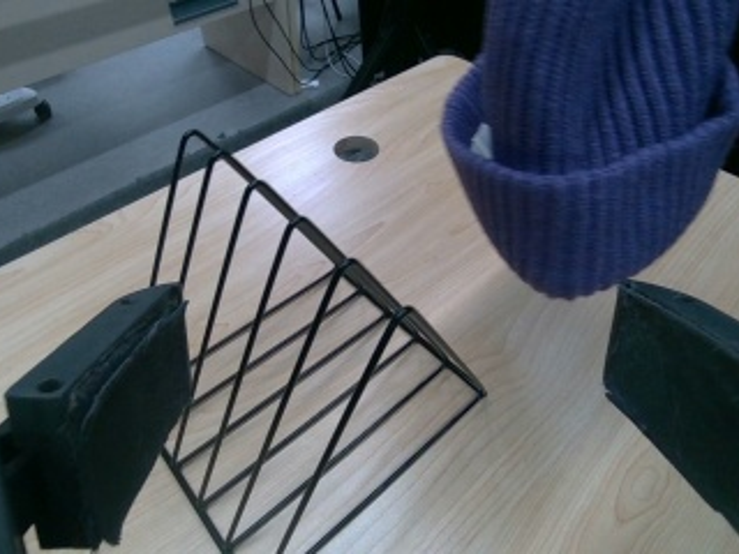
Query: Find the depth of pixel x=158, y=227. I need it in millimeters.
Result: Roughly 457 millimeters.
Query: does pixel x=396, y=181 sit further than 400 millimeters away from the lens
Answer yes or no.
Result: Yes
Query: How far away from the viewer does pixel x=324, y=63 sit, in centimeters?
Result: Maybe 182.1 centimeters.
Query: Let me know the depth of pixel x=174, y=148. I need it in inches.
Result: Pixel x=174, y=148 sits about 59.6 inches away.
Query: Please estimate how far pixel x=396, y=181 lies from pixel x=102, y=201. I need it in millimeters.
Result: approx 1144 millimeters
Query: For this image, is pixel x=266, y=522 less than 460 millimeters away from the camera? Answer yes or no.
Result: Yes
